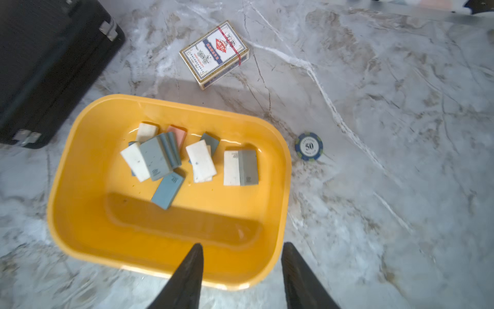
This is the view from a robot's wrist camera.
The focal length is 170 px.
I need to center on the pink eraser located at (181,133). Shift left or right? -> Left.
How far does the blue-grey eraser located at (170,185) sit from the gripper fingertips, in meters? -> Approximately 0.165 meters.
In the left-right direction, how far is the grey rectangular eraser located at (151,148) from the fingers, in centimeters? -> 11.1 centimeters left.
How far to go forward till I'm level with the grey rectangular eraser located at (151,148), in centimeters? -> Approximately 12.4 centimeters.
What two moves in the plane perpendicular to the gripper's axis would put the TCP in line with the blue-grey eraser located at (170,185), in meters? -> 0.098 meters left, 0.049 meters down.
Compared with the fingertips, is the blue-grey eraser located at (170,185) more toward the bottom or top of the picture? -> Top.
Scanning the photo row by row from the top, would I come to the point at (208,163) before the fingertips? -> Yes.
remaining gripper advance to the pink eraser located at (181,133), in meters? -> Approximately 0.162 meters.
